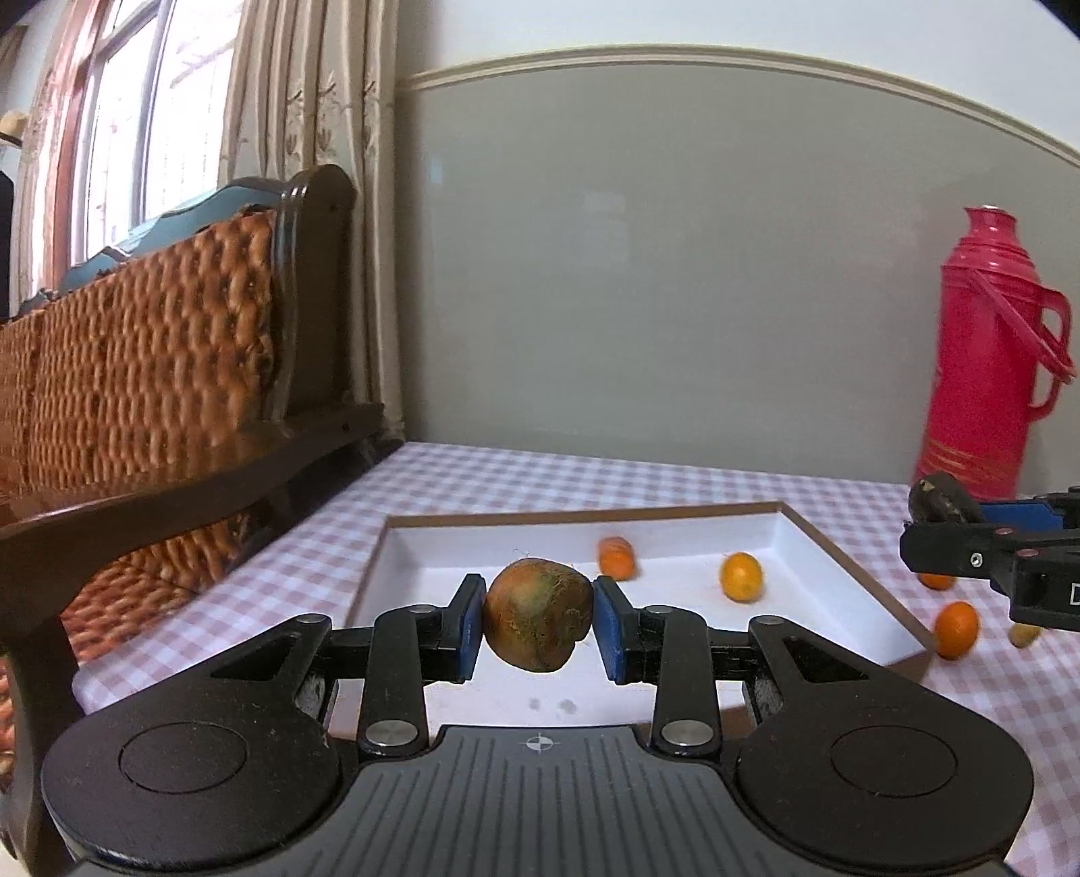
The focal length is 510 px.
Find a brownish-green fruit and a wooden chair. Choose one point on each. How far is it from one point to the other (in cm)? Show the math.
Brownish-green fruit: pixel (538, 614), depth: about 13.1 cm
Wooden chair: pixel (203, 324), depth: about 55.0 cm
Difference across the image: about 50.7 cm
Depth difference = 55.0 - 13.1 = 41.9 cm
Distance = sqrt(difference across the image^2 + depth difference^2) = sqrt(50.7^2 + 41.9^2) = 65.8 cm
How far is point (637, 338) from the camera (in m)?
0.620
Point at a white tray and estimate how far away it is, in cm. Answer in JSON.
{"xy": [844, 581], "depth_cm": 30.5}
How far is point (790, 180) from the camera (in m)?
0.497
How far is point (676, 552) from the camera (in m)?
0.400
